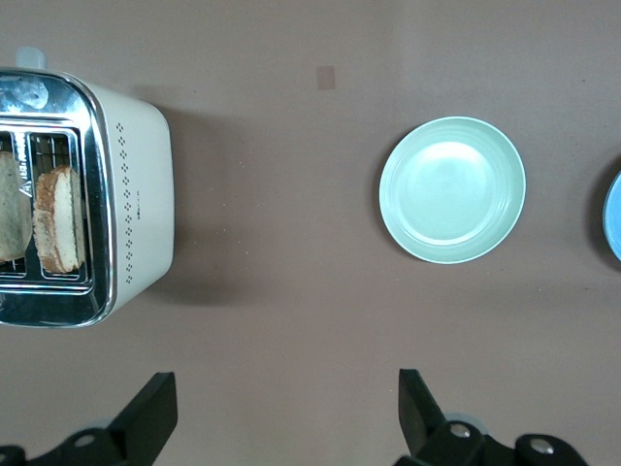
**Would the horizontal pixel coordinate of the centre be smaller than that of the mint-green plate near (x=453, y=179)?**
yes

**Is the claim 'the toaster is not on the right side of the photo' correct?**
yes

